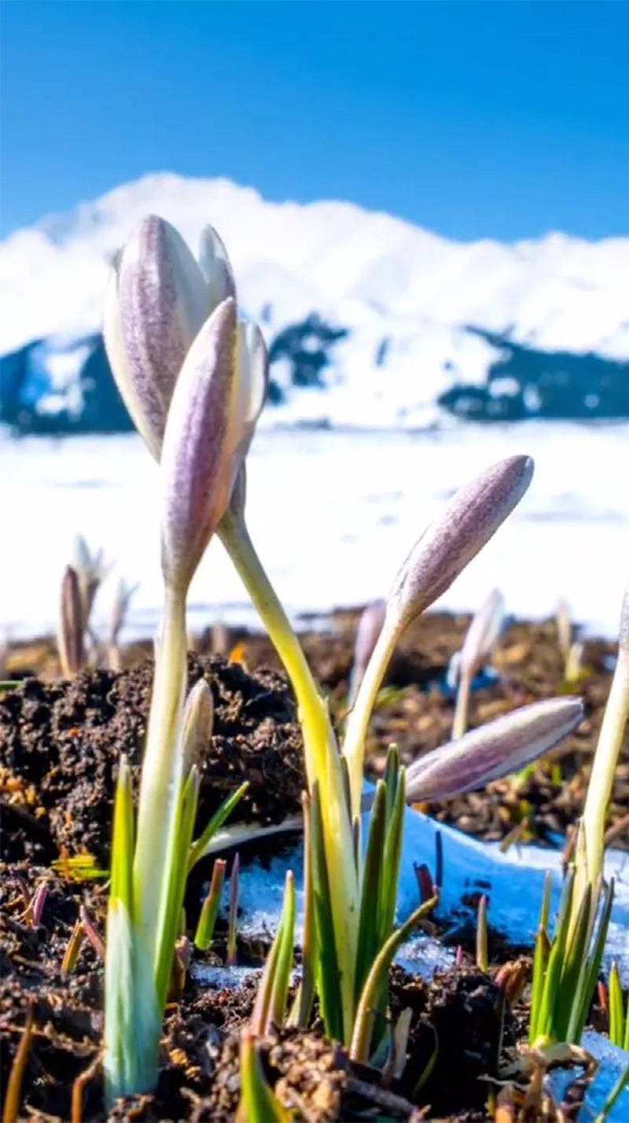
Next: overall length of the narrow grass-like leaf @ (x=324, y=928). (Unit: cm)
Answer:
Roughly 3.3 cm
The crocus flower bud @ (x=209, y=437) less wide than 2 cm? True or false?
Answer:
True
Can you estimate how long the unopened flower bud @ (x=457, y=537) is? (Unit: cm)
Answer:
Roughly 2.8 cm
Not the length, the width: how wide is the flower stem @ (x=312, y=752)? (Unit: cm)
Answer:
Roughly 0.4 cm
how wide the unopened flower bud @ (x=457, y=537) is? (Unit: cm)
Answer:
Roughly 0.7 cm
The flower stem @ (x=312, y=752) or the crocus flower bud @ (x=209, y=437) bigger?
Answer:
The flower stem
